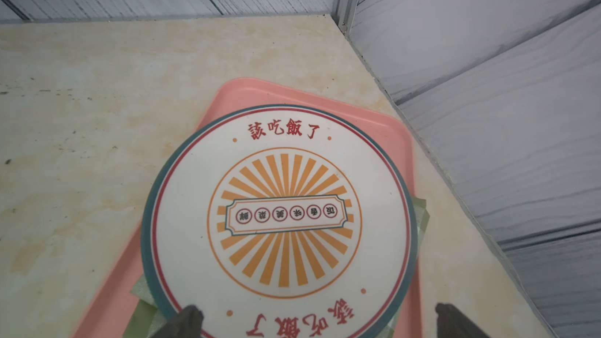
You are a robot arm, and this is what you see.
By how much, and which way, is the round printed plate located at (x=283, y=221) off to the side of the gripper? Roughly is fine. 30 mm left
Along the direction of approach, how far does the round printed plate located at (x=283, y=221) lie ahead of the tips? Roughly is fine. Approx. 88 mm
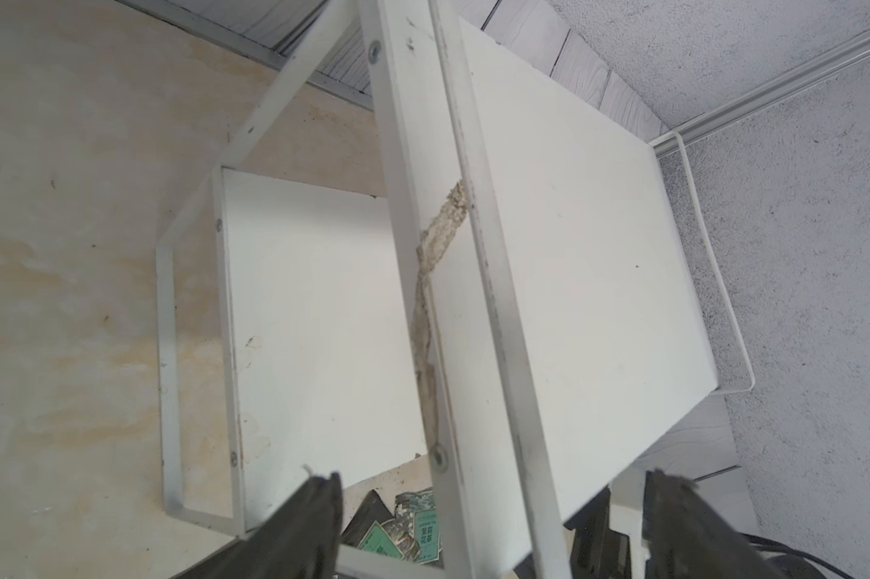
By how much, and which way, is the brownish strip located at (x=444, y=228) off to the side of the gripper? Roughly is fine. 12 mm left
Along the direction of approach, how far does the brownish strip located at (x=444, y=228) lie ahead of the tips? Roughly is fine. Approx. 64 mm
